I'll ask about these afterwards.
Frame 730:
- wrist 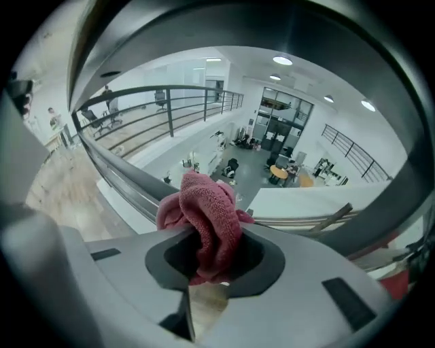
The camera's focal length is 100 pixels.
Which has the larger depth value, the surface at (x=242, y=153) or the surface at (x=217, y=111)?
the surface at (x=242, y=153)
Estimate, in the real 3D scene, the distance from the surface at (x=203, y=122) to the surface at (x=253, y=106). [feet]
18.3 feet
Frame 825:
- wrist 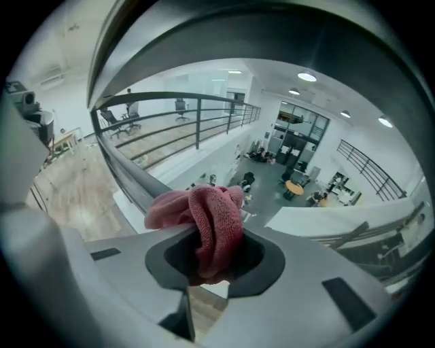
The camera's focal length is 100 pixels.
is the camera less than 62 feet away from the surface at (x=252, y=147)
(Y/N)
Y
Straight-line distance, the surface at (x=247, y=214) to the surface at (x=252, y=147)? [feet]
18.9 feet
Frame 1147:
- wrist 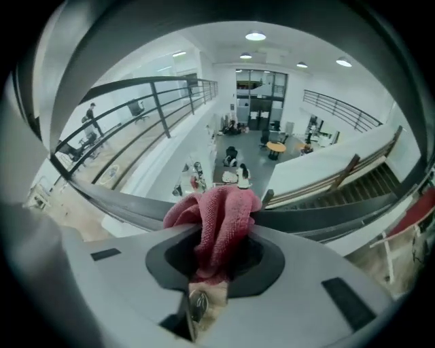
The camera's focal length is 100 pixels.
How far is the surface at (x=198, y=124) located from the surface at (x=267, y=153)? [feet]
16.3 feet
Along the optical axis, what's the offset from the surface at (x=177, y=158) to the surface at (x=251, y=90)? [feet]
14.7 feet
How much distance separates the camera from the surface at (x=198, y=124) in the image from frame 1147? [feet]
6.9 feet
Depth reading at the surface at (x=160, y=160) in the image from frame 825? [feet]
4.0 feet
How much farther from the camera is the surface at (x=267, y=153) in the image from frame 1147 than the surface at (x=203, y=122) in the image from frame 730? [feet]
10.1 feet
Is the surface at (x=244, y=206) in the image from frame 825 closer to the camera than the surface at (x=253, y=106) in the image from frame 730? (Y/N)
Y
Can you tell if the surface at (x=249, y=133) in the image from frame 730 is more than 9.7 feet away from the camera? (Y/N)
Y
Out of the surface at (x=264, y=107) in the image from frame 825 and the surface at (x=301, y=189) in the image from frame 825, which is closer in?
the surface at (x=301, y=189) in the image from frame 825
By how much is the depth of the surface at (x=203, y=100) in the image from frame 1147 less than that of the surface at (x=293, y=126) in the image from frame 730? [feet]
9.2 feet
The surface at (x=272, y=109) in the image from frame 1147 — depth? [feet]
21.3 feet
